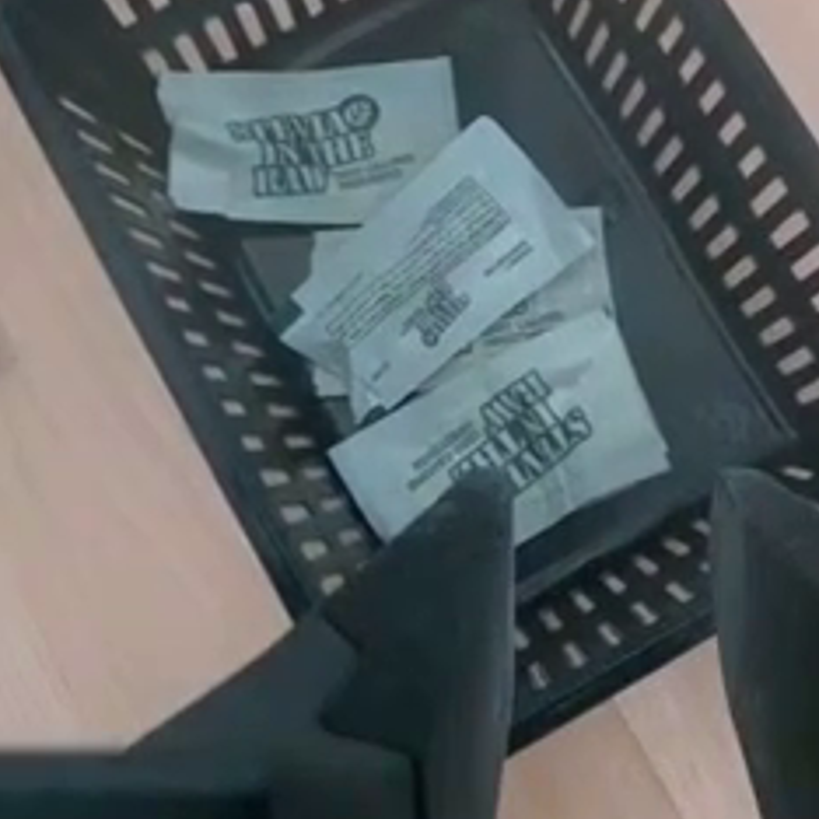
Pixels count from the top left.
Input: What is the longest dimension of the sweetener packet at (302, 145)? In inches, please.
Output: Around 2.3 inches, longest side.
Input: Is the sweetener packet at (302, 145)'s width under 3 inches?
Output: Yes
